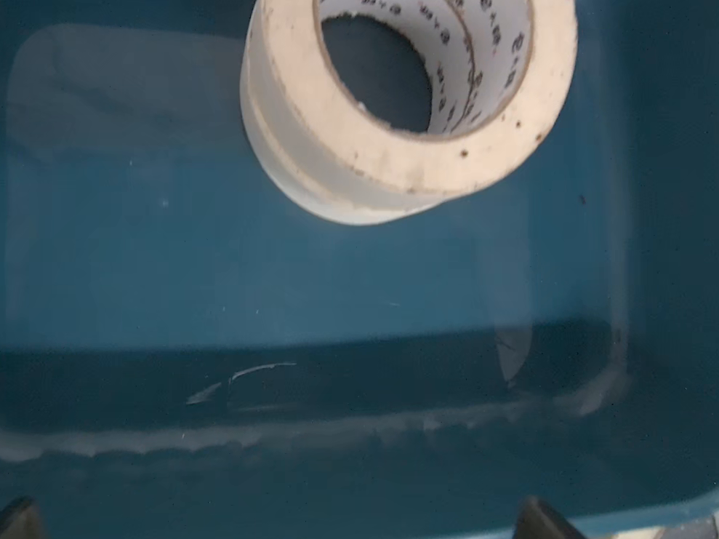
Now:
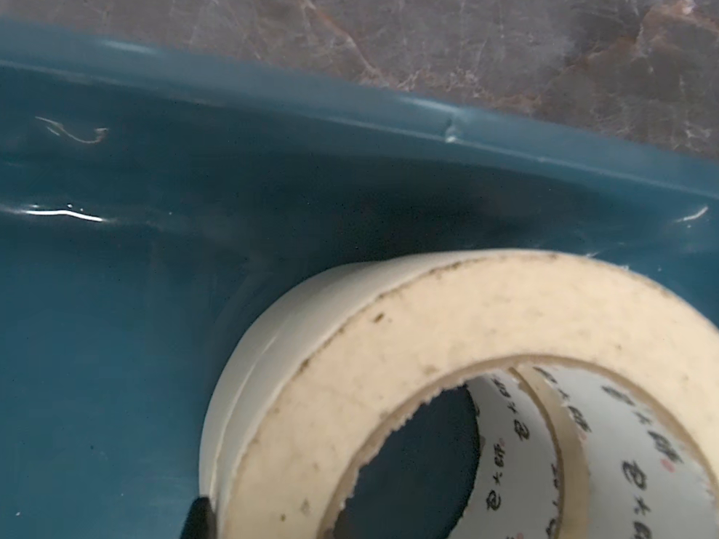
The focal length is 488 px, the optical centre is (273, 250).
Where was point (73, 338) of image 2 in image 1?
[153, 51]
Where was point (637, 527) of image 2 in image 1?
[492, 31]
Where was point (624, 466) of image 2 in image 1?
[481, 1]
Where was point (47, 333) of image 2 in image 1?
[137, 49]
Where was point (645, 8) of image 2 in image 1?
out of view
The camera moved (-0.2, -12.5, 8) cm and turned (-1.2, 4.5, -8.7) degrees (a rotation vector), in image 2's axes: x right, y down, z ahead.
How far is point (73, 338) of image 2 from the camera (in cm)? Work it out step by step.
Same point in image 1: (153, 51)
Lens distortion: small, but non-square pixels can throw off triangulation
Depth ≈ 14.2 cm
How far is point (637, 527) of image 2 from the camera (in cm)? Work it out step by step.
Same point in image 1: (492, 31)
Lens distortion: small, but non-square pixels can throw off triangulation
Depth ≈ 10.6 cm
